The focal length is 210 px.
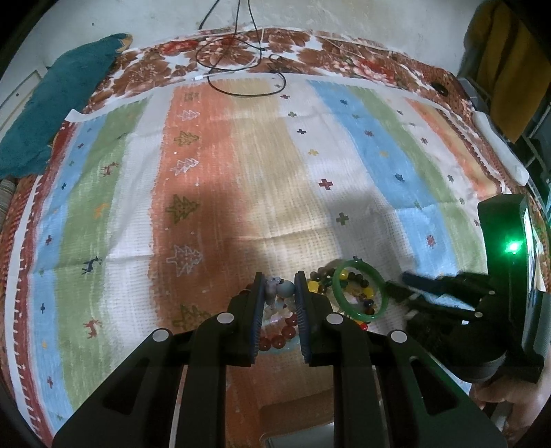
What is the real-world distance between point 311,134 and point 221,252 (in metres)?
0.238

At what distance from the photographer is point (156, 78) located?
39.1 cm

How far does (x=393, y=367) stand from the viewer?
5.0cm

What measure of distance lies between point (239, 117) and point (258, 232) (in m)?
0.219

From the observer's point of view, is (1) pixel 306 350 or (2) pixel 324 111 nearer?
(1) pixel 306 350

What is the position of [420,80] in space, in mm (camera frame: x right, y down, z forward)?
(593, -617, 571)

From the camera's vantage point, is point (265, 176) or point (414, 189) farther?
point (414, 189)

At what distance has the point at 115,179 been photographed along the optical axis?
24.3 centimetres

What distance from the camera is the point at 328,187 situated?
276mm

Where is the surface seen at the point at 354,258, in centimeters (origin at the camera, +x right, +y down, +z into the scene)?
(8.7, 3.6, 23.2)

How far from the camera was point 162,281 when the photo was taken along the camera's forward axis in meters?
0.193

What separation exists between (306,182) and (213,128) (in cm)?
17.8

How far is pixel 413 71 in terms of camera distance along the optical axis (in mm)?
575

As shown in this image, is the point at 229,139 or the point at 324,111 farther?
the point at 324,111

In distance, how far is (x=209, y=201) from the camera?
0.807ft

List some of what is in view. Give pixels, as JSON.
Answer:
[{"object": "bracelet", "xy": [277, 289]}]

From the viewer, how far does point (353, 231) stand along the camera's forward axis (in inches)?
9.78

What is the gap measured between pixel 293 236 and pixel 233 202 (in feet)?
0.270
